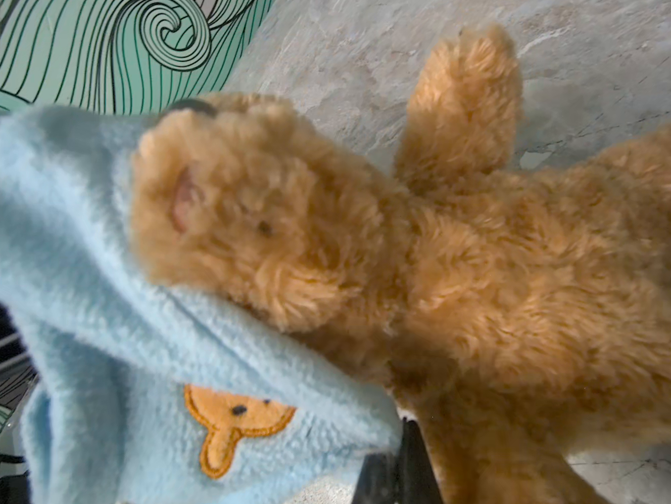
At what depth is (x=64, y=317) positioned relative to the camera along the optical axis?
0.076 metres

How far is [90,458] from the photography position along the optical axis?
8.9cm

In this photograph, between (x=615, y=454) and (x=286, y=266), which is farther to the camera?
(x=615, y=454)

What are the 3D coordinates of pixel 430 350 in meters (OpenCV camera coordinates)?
(0.030, 0.029, 0.103)

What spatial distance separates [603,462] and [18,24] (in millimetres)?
744

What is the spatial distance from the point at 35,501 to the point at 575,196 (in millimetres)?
163

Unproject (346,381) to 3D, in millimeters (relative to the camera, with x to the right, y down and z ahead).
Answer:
(3, 28, 80)

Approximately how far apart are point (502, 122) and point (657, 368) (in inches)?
3.69

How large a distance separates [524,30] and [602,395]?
282 mm

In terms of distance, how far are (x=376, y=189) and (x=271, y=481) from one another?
0.248 feet

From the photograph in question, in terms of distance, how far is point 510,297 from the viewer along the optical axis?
9.5 cm

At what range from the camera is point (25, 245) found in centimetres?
7.6

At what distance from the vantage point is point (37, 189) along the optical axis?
0.077m

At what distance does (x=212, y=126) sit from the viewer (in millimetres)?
71

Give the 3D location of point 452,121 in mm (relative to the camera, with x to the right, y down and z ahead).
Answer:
(45, -47, 123)

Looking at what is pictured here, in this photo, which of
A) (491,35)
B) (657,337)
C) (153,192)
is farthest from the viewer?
(491,35)

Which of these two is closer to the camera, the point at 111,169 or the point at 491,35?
the point at 111,169

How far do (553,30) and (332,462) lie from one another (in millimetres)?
316

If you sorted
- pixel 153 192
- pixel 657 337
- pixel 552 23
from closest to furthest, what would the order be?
pixel 153 192
pixel 657 337
pixel 552 23

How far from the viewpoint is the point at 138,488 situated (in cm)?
9.6

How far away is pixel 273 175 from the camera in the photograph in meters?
0.070

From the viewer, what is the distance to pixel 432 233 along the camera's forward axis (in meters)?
0.096
